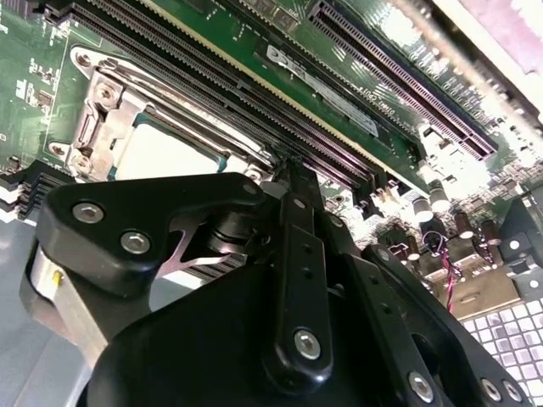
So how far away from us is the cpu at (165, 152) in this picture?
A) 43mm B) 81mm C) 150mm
C
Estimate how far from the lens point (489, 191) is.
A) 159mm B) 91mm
A
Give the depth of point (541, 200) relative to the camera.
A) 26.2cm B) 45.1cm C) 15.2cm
C
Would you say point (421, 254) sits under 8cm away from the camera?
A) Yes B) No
B
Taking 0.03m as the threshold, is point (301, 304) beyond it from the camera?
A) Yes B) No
A
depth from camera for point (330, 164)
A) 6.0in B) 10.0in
A
